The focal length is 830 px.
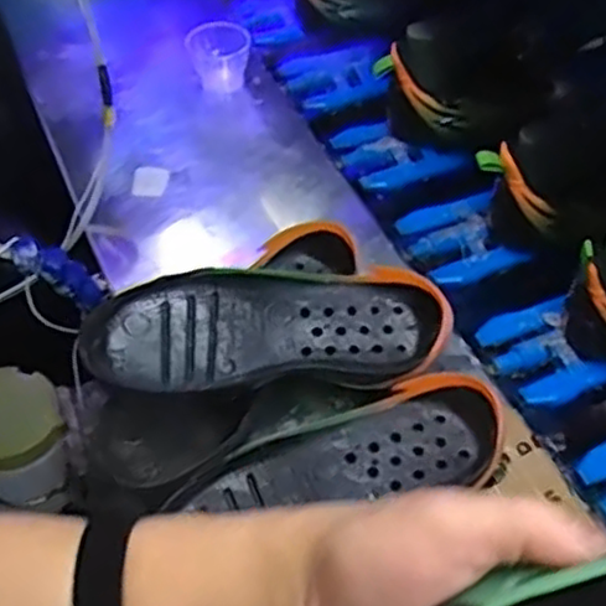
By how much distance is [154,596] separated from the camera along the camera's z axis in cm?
33.6

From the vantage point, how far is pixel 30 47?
1.162 meters

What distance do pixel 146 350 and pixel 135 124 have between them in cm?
34.6

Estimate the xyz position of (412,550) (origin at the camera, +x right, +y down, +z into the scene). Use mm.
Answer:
(39, 88, 297)

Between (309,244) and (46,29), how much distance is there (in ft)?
2.228

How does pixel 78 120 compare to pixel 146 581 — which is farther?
pixel 78 120

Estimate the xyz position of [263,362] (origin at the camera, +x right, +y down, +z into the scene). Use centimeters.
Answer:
(-2.8, 4.2, 59.0)

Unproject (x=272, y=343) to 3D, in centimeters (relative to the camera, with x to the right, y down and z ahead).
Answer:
(-2.2, 2.9, 60.2)

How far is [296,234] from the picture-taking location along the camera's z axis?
2.168 ft

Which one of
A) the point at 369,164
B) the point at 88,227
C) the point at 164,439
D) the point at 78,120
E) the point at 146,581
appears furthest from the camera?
the point at 78,120

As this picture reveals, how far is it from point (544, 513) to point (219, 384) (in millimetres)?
320

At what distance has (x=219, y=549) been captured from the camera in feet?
1.115

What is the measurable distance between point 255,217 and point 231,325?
179 millimetres

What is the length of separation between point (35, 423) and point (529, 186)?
44.6 cm

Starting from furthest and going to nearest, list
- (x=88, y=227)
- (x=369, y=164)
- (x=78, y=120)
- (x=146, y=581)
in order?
(x=78, y=120) > (x=369, y=164) > (x=88, y=227) > (x=146, y=581)

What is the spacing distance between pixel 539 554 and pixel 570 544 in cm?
1.1

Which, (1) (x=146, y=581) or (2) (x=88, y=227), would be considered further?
(2) (x=88, y=227)

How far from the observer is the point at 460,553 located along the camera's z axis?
0.293m

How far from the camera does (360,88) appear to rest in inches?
36.79

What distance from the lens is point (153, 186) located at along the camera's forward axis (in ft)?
2.563

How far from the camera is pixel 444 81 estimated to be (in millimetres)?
798

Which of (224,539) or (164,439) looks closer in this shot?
(224,539)

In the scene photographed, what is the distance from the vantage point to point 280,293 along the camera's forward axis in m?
0.619
